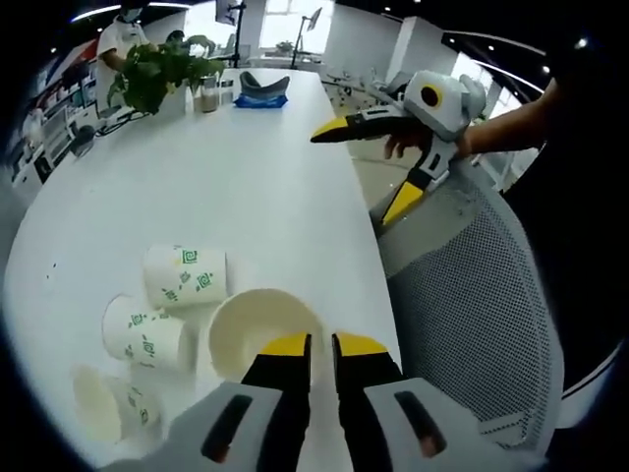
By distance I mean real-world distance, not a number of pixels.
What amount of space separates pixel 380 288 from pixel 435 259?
87 millimetres

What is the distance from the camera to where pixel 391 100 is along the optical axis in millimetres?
2520

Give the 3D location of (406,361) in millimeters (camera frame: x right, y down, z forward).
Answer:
(117, 169, 227)

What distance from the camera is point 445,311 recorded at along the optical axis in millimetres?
215

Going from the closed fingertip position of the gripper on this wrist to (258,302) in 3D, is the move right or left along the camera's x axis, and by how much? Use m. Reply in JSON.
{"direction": "left", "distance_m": 0.037}

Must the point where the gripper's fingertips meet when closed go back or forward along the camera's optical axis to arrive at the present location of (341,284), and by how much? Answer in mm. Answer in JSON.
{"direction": "forward", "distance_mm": 132}

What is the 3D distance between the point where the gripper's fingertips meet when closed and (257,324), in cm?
4.0

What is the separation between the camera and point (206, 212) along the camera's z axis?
0.933ft

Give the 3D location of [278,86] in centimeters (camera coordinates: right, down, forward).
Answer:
(-13.0, -48.0, 53.3)

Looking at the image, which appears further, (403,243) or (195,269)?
(403,243)

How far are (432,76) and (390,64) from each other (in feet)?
17.03

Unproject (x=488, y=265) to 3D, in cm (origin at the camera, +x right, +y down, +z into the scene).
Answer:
(20.1, 3.5, 18.5)

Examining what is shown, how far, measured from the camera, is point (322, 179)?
15.00 inches

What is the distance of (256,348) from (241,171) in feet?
1.05

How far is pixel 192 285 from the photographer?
0.16 m

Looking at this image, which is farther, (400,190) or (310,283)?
(310,283)

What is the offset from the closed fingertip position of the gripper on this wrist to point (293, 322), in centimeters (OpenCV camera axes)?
(-1.5, 0.6, 0.5)

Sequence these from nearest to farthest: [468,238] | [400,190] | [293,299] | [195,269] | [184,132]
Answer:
[293,299] → [195,269] → [400,190] → [468,238] → [184,132]

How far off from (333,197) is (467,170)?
0.730ft

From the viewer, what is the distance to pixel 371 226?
32.8 cm

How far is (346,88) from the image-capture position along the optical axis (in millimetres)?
3400

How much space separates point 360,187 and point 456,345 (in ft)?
1.03

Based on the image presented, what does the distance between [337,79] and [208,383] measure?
16.505ft

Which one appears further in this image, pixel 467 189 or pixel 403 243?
pixel 403 243

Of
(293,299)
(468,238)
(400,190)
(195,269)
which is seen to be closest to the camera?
(293,299)

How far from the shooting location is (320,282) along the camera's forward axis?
0.827ft

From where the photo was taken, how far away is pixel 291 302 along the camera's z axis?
5.00 inches
